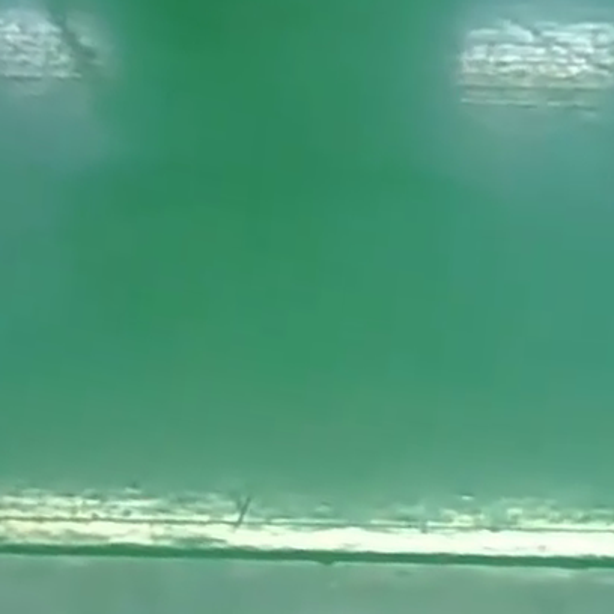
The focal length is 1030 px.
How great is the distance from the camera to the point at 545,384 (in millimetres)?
545

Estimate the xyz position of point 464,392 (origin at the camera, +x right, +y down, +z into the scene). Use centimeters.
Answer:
(8.6, 4.7, 55.5)

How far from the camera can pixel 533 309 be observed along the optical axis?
1.804 ft

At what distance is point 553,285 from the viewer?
0.547 m

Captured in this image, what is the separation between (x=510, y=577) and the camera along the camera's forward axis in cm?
35.2

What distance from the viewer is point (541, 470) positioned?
21.28 inches

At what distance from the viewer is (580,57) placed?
489mm

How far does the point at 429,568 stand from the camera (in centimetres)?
35.6

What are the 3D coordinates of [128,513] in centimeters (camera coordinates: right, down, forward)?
(-6.6, 7.7, 38.0)

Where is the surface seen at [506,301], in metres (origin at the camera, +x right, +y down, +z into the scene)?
(0.108, -0.002, 0.553)

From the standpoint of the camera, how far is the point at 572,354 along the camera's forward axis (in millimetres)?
542

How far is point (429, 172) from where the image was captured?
22.39 inches
